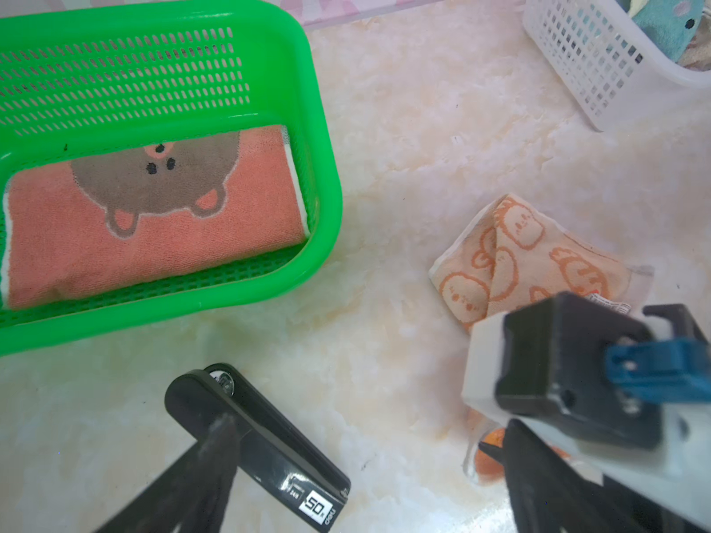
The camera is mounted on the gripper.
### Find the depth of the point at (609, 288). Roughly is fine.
That's 266 millimetres.

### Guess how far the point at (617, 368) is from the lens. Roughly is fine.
The depth is 78 millimetres.

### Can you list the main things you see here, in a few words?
Two plastic baskets, small towels, a black stapler, gripper parts

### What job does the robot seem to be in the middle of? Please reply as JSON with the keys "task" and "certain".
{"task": "possibly sorting or putting away small folded cloths", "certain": false}

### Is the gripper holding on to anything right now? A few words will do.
Nothing that I can see

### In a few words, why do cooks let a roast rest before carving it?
So it keeps its juices

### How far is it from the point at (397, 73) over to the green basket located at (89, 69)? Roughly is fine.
It comes to 318 millimetres.

